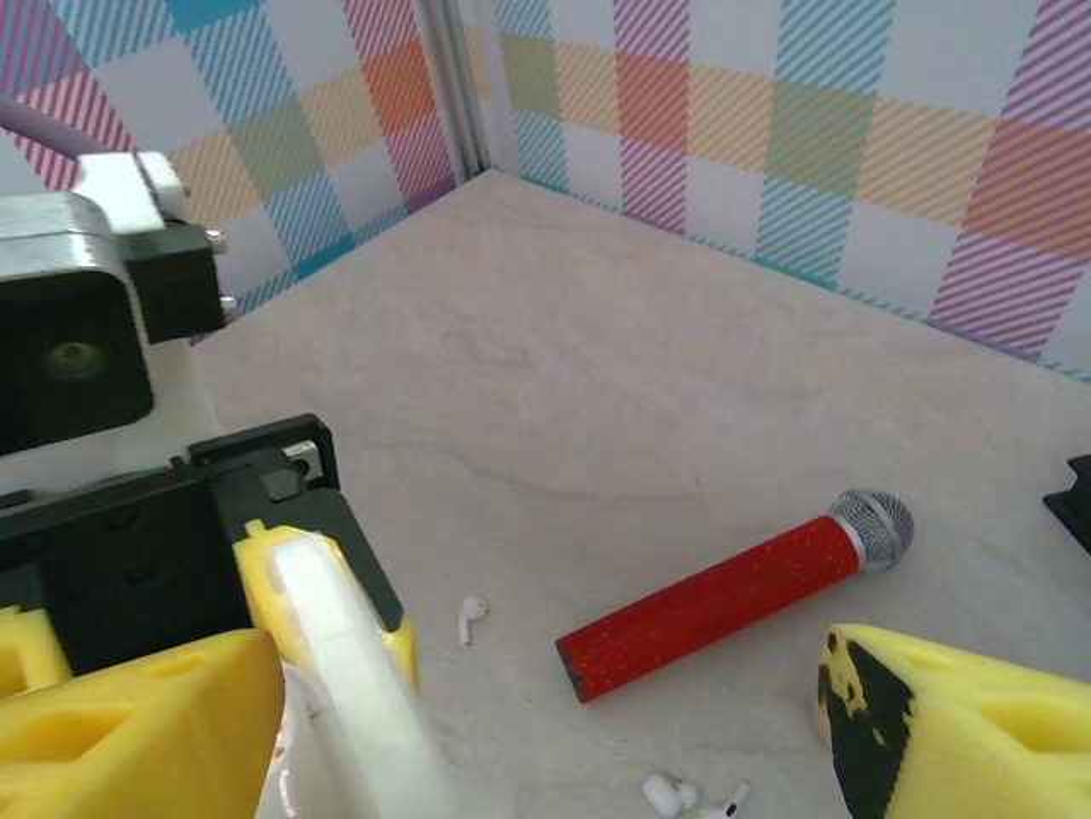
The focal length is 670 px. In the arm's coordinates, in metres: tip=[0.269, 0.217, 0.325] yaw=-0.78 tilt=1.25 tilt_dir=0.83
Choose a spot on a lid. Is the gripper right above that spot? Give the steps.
Lid: at (343, 685)
Where the gripper would land: below the picture
Offset right in the picture ≈ -0.036 m
Offset up in the picture ≈ 0.005 m
Picture right, in the arm's axes = (cos(yaw), sin(yaw)) = (cos(-0.78), sin(-0.78)) = (0.711, -0.703)
Picture up, in the arm's axes = (-sin(yaw), cos(yaw)) = (0.703, 0.711)
Move = offset right * picture right + offset up * picture up = -0.036 * (0.711, -0.703) + 0.005 * (0.703, 0.711) = (-0.022, 0.029) m
New position = tip + move = (0.269, 0.217) + (-0.022, 0.029) = (0.247, 0.246) m
Length of the move = sqrt((-0.022)^2 + 0.029^2) = 0.036 m
Lined up (within 0.02 m)? 0.036 >= 0.02, so no
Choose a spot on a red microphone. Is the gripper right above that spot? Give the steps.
Red microphone: at (733, 589)
Where the gripper would land: below the picture
Offset right in the picture ≈ 0.081 m
Offset up in the picture ≈ 0.164 m
Picture right, in the arm's axes = (cos(yaw), sin(yaw)) = (cos(-0.78), sin(-0.78)) = (0.711, -0.703)
Picture up, in the arm's axes = (-sin(yaw), cos(yaw)) = (0.703, 0.711)
Move = offset right * picture right + offset up * picture up = 0.081 * (0.711, -0.703) + 0.164 * (0.703, 0.711) = (0.173, 0.060) m
New position = tip + move = (0.269, 0.217) + (0.173, 0.060) = (0.442, 0.277) m
Length of the move = sqrt(0.173^2 + 0.060^2) = 0.183 m
Lined up (within 0.02 m)? 0.183 >= 0.02, so no
